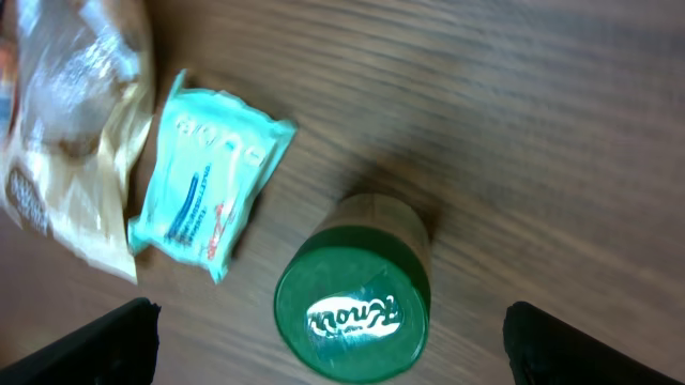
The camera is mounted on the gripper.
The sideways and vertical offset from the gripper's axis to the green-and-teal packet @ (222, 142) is 2.7 in to the left and 0.5 in up.
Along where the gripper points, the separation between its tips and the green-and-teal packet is 4.9 in.
